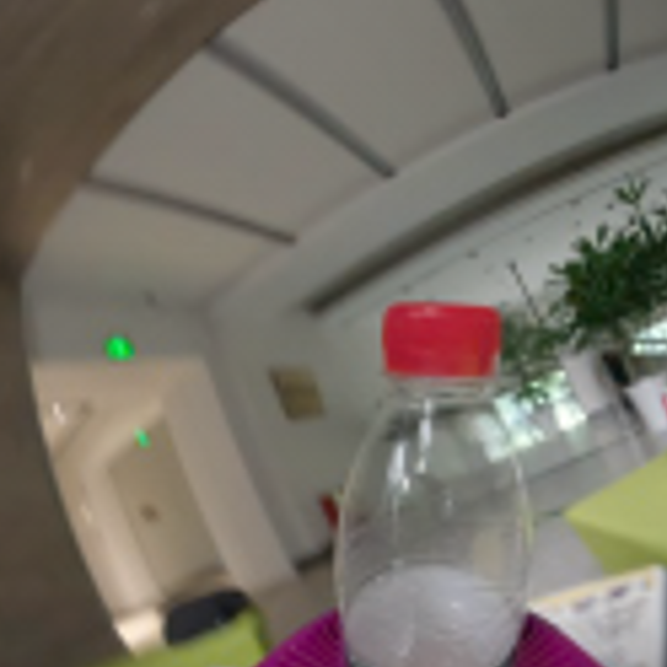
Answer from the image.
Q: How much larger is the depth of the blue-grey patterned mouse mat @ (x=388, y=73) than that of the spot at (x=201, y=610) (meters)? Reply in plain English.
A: The camera can't see the blue-grey patterned mouse mat from here.
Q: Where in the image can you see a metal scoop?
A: There isn't a metal scoop in this view.
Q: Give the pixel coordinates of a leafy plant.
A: (x=664, y=266)
